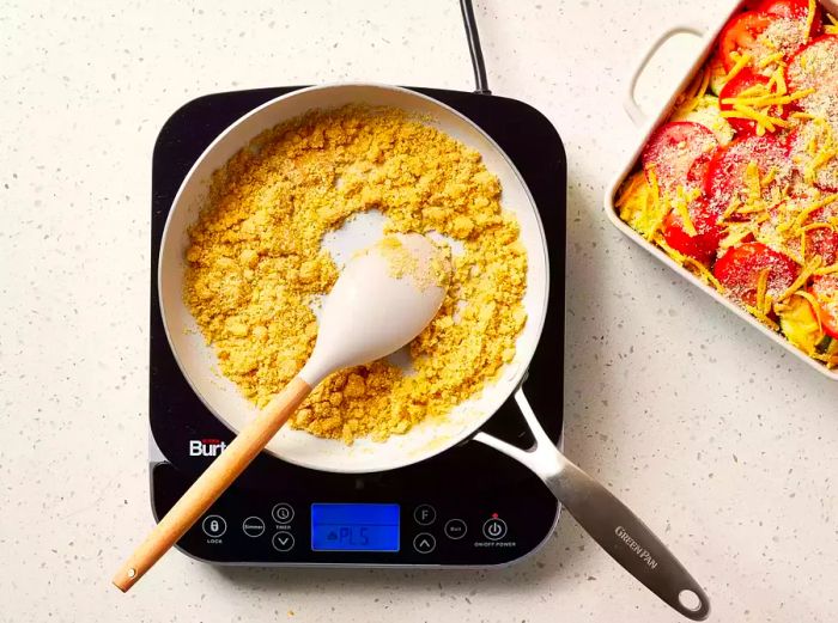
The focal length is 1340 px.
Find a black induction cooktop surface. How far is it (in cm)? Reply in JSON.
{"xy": [380, 504], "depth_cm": 100.5}
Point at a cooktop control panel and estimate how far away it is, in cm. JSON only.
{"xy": [365, 527], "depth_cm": 100.8}
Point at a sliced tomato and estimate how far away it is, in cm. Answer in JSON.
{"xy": [751, 268], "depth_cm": 97.7}
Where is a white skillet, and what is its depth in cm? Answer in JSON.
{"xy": [465, 414], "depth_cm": 96.2}
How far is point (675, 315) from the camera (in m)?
1.06
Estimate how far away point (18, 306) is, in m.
1.05
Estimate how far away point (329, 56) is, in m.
1.05
